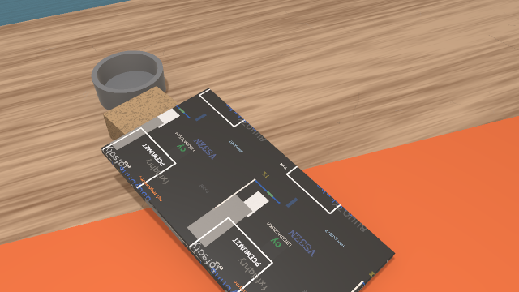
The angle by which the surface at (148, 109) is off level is 0 deg.
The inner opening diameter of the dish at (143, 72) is 48 mm.
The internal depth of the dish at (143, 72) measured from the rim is 18 mm.
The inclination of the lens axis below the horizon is 46 deg.
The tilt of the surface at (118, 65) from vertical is 2 deg.
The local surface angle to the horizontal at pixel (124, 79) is 0 deg.
